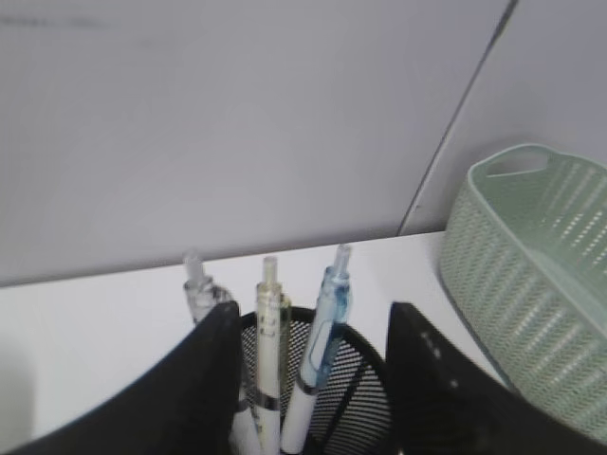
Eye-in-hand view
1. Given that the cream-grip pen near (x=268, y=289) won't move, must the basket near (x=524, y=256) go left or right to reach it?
left
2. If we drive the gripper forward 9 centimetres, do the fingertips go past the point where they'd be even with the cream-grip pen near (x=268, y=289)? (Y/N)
Y.
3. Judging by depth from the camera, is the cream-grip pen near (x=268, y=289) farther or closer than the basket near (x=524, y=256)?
closer
